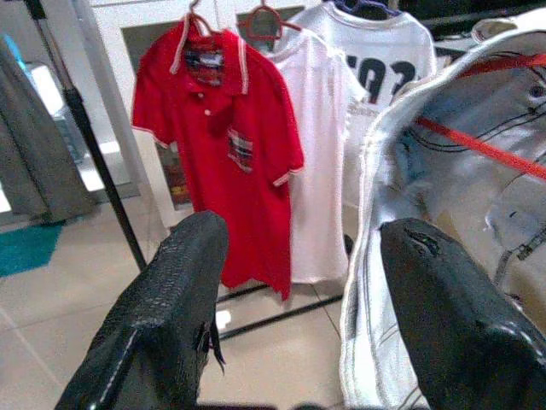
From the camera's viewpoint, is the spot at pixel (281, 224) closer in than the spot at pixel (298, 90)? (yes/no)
No
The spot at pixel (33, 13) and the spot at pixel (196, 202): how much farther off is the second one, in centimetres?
Approx. 31 centimetres
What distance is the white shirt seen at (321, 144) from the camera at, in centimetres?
Approx. 76 centimetres
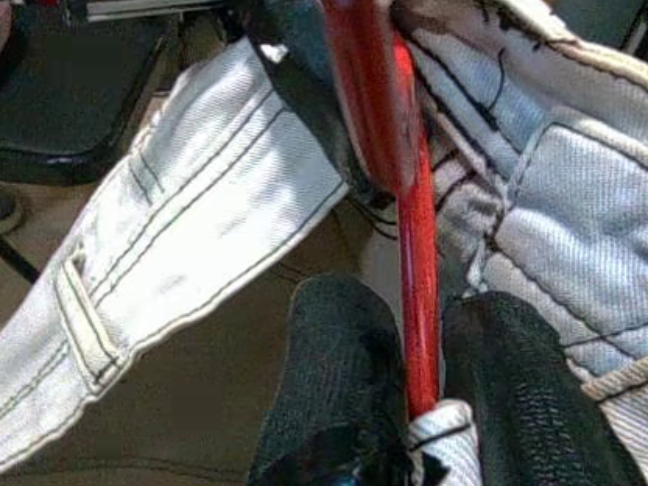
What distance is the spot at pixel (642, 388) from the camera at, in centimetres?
Approx. 8 centimetres
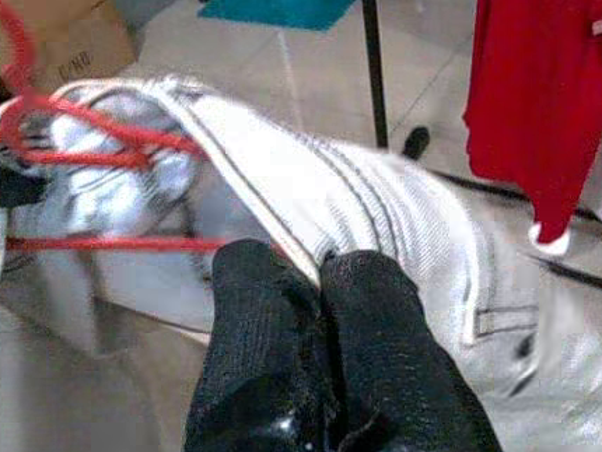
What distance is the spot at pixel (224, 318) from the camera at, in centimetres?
Approx. 7 centimetres
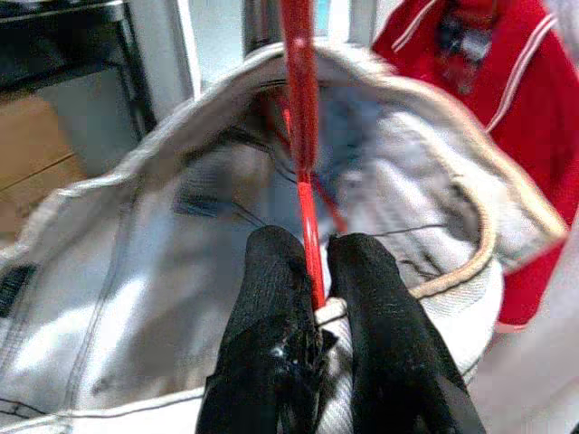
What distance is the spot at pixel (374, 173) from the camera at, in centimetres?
Approx. 14 centimetres
